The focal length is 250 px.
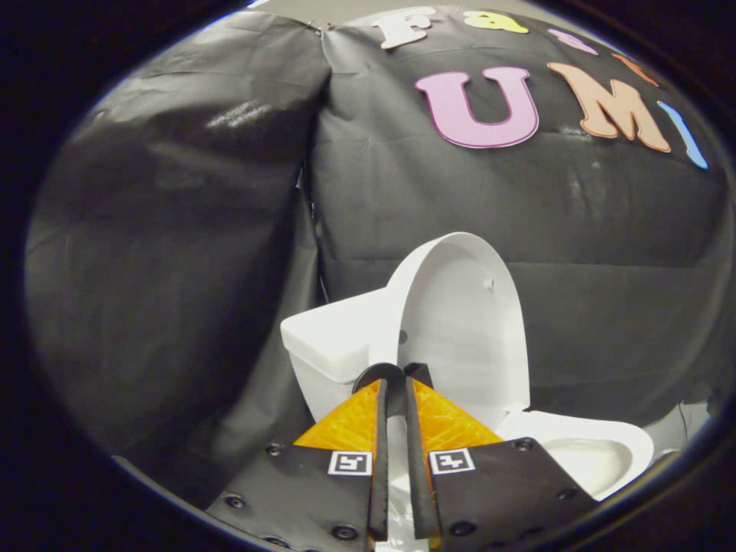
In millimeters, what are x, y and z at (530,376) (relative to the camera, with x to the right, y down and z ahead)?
(434, 311, 523)

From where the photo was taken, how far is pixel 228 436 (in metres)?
0.32

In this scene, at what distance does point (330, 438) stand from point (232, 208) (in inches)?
19.86

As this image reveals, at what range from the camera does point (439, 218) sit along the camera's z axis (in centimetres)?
56.7

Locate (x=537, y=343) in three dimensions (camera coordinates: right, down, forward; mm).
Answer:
(422, 194, 504)

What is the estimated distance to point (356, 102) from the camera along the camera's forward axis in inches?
22.59

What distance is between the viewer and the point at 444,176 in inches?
21.19

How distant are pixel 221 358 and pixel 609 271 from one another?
33.70 inches

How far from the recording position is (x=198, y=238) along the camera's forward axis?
1.230 ft

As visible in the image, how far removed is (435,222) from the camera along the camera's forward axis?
574mm

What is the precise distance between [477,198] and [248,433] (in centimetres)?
74.6

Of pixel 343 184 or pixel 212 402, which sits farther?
pixel 343 184

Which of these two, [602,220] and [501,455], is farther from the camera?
[602,220]

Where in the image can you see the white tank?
(331, 341)

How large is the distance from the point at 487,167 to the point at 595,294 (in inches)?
17.15

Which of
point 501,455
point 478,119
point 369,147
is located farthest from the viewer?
point 369,147

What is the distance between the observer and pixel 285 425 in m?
0.39

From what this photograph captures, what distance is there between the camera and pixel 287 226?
615 millimetres
